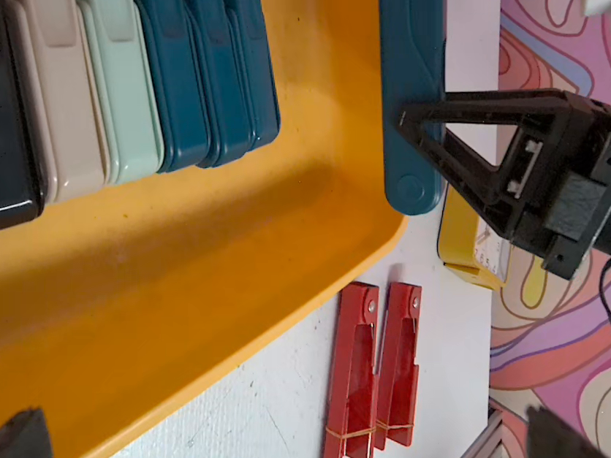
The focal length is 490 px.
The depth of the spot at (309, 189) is 37 centimeters.
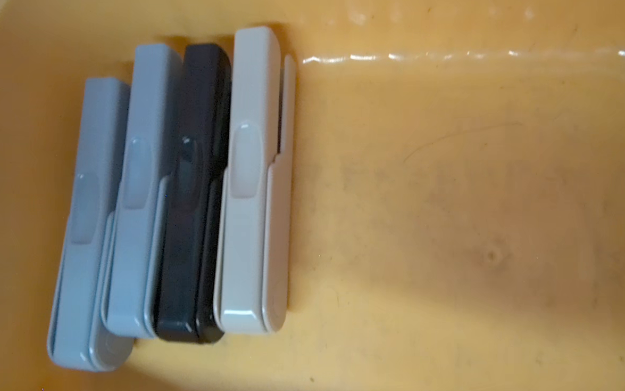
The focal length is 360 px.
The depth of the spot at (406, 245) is 19 centimeters.
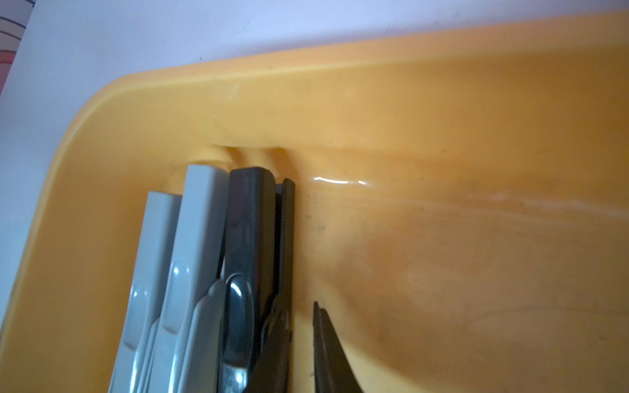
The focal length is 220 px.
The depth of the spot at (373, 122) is 8 centimeters.
